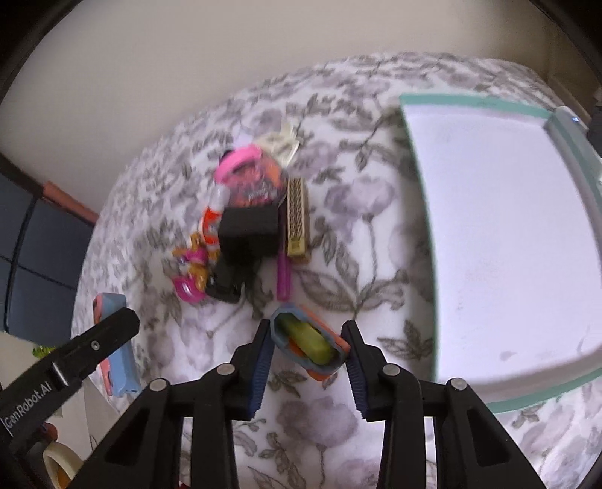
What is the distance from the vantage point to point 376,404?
0.204 feet

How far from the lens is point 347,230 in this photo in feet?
0.632

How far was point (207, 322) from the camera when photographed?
0.711 feet

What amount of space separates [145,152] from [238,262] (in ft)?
2.102

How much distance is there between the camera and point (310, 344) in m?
0.096

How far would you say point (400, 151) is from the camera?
197 mm

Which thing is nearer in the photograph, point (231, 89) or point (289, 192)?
point (289, 192)

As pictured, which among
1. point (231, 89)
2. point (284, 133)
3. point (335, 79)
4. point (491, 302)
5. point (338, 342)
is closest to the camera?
point (338, 342)

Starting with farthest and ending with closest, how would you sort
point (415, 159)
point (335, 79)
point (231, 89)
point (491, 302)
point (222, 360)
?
point (231, 89) → point (335, 79) → point (222, 360) → point (415, 159) → point (491, 302)

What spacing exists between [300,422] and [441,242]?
0.179 meters

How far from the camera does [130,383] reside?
0.094 m

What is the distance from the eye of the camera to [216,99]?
0.425m

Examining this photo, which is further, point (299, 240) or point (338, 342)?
point (299, 240)

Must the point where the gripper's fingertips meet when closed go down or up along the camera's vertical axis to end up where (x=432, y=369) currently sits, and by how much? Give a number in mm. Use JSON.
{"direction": "down", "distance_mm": 37}

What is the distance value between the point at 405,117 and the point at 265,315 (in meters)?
0.225

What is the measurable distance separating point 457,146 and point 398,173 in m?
0.076

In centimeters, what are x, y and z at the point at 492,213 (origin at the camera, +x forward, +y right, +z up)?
(14.3, 15.6, 4.3)

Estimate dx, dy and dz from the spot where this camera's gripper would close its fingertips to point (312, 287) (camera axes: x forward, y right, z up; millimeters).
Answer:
(59, 5, 18)

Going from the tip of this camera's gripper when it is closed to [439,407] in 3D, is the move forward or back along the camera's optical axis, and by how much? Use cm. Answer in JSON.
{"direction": "back", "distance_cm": 7.1}

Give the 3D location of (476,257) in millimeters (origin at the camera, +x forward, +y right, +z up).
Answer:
(141, 130, 6)

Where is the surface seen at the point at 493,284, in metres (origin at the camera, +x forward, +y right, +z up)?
(0.130, 0.139, -0.014)

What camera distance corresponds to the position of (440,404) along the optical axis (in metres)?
0.059

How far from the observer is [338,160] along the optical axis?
0.221 meters

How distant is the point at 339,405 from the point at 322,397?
0.015m

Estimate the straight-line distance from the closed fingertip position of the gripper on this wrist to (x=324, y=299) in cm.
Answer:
5.4

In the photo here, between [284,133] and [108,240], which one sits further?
[108,240]

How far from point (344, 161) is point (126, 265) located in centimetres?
39.6
